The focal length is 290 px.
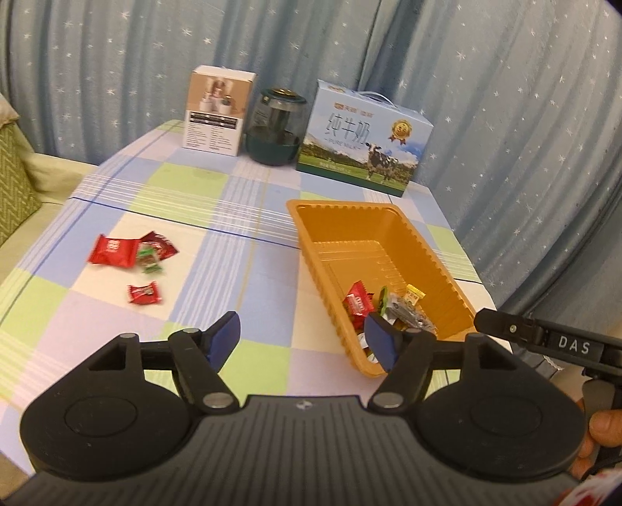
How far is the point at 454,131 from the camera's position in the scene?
750mm

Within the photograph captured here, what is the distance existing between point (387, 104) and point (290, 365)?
0.565 m

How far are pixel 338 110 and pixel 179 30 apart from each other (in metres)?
0.537

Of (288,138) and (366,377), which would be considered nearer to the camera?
(366,377)

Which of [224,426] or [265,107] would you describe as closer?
[224,426]

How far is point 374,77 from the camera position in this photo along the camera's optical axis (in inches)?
28.25

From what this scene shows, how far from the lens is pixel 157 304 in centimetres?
31.3

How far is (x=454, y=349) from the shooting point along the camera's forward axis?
0.085 m

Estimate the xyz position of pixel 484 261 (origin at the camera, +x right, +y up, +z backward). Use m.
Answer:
(0.813, -0.067, -1.120)

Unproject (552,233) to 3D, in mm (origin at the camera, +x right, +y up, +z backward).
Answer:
(1026, 54, -869)

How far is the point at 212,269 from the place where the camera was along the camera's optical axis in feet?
1.248

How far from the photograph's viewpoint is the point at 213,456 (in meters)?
0.042

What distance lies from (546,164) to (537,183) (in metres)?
0.088

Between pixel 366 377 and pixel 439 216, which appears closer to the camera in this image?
pixel 366 377

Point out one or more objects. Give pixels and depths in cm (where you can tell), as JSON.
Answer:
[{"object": "large red packet", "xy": [115, 251], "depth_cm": 32.1}, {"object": "green cushion", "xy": [16, 175]}, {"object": "green candy", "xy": [150, 261], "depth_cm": 34.1}, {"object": "small red candy", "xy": [145, 294], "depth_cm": 30.0}, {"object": "orange plastic tray", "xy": [428, 249], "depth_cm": 43.2}, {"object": "dark green glass jar", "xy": [274, 129]}]

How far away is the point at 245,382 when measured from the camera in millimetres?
277

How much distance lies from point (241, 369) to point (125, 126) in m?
0.909

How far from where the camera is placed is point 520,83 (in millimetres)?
598
